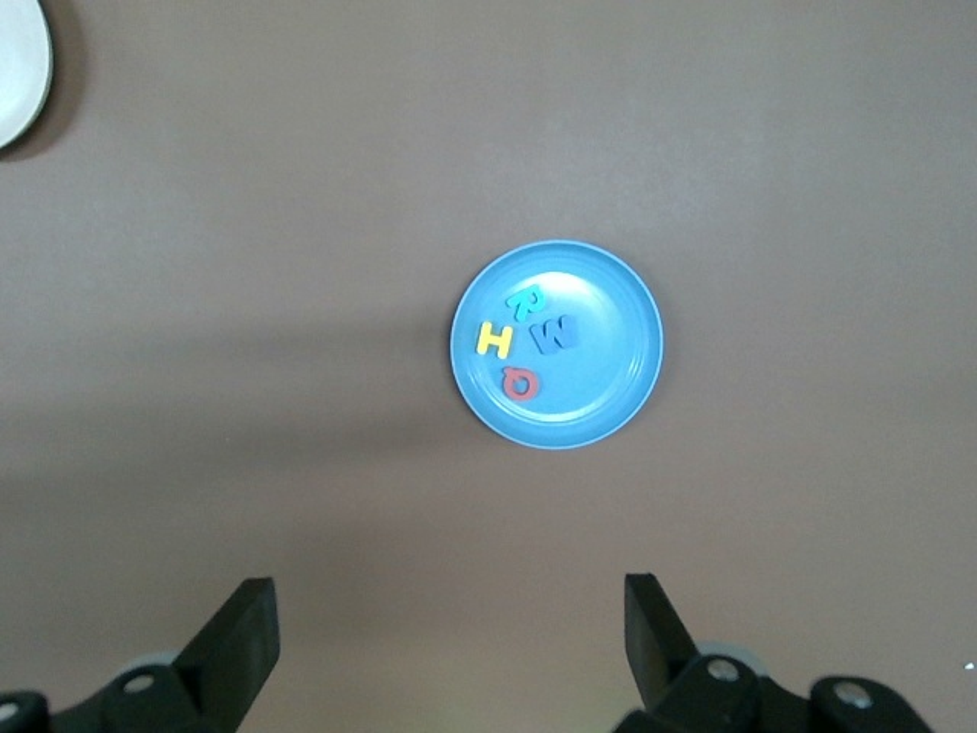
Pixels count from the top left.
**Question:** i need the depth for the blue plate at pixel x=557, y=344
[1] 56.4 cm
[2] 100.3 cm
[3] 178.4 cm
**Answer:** [1] 56.4 cm

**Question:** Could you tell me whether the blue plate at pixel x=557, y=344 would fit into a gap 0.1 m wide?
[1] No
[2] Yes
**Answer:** [1] No

